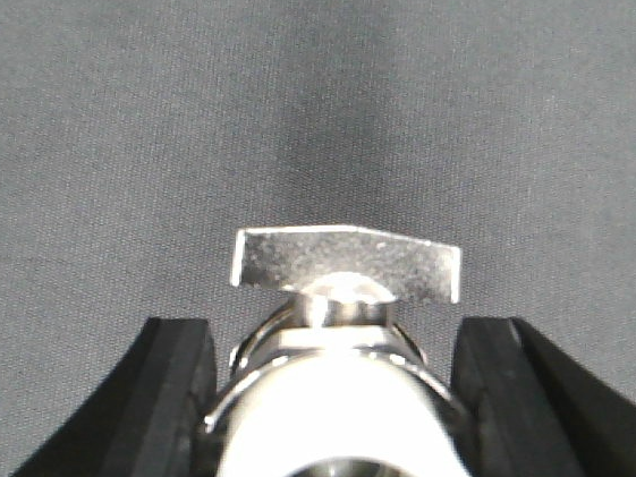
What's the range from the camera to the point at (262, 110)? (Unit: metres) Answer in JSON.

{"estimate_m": 0.301}

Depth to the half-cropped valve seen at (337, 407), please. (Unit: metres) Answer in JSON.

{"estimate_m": 0.089}

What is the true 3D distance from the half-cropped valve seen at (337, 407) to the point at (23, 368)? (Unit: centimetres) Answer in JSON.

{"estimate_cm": 25.2}

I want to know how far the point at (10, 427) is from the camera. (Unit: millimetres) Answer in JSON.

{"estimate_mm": 287}

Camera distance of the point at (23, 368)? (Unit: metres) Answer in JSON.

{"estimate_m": 0.289}

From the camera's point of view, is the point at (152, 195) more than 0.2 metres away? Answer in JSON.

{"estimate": true}

